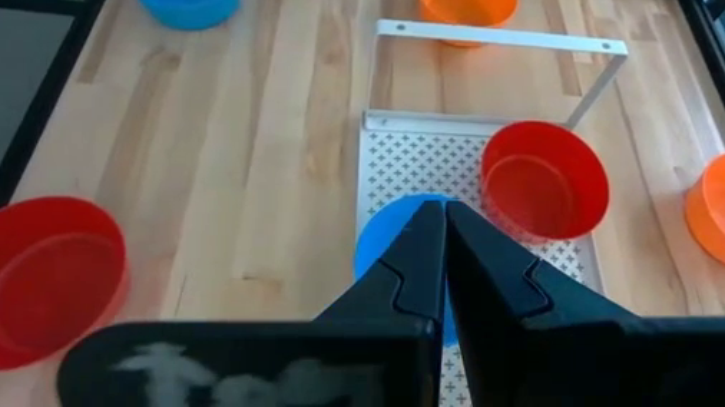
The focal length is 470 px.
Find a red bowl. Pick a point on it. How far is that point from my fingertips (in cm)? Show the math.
Where the fingertips would meet: pixel (455, 227), depth: about 10.9 cm
Red bowl: pixel (42, 254), depth: about 36.0 cm
Ahead = object depth - fingertip depth = 36.0 - 10.9 = 25.1 cm
Right of the fingertips: about -29.7 cm
Down from the fingertips: about 6.5 cm
Straight-line distance = sqrt(ahead^2 + right^2 + down^2) = sqrt(25.1^2 + (-29.7)^2 + 6.5^2) = 39.4 cm
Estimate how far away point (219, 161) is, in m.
0.428
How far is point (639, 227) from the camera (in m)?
0.459
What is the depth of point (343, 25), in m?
0.537
